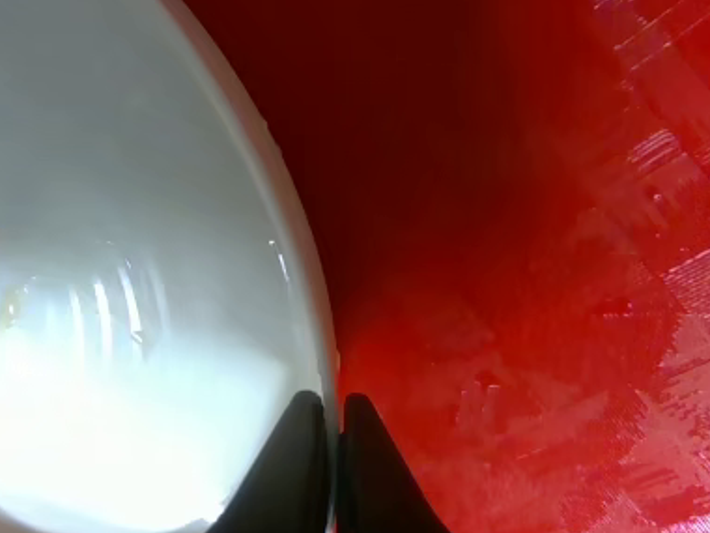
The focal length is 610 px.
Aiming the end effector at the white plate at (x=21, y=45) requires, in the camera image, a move up.
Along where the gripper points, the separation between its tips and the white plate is 36 mm.
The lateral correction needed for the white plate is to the left.
